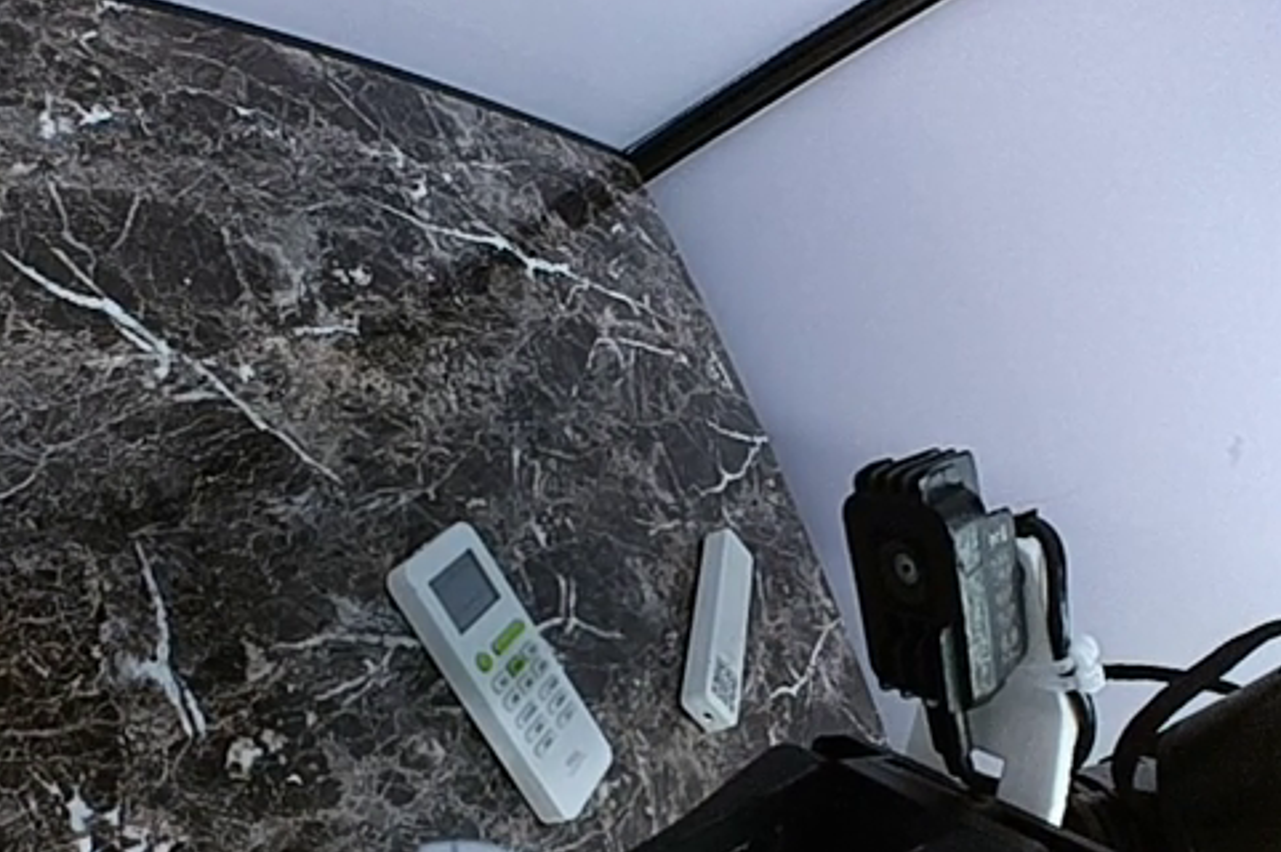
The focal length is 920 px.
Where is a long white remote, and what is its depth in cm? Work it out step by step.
Position in the image: (456, 597)
Edges: (423, 547), (586, 800)
Size in pixels = sqrt((586 - 423)^2 + (800 - 547)^2) = 301 px
True size: about 13.8 cm
Distance from the camera = focal length * true size / size in pixels = 920 * 13.8 / 301 = 42.2 cm
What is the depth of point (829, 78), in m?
0.788
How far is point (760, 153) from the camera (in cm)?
84.4
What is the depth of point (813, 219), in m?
0.823
